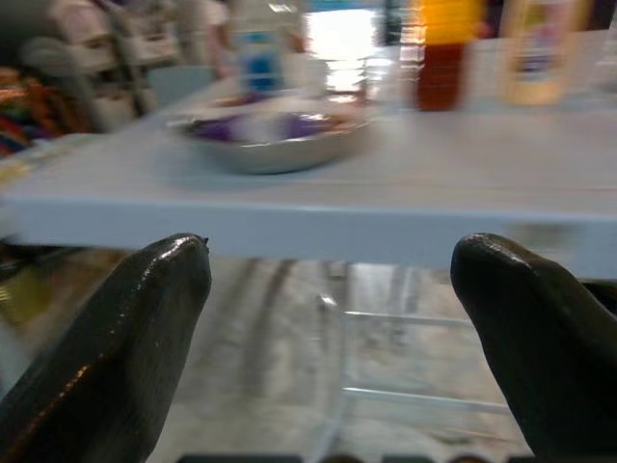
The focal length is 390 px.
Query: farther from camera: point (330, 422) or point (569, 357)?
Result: It would be point (330, 422).
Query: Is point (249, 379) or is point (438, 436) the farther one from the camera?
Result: Point (249, 379) is the farther one.
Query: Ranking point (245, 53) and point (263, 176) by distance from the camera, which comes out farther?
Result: It's point (245, 53).
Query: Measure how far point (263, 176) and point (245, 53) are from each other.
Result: I'd say 15.7 cm.
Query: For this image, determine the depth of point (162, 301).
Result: 7.0 cm or so.
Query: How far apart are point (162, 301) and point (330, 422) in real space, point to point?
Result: approx 92.7 cm
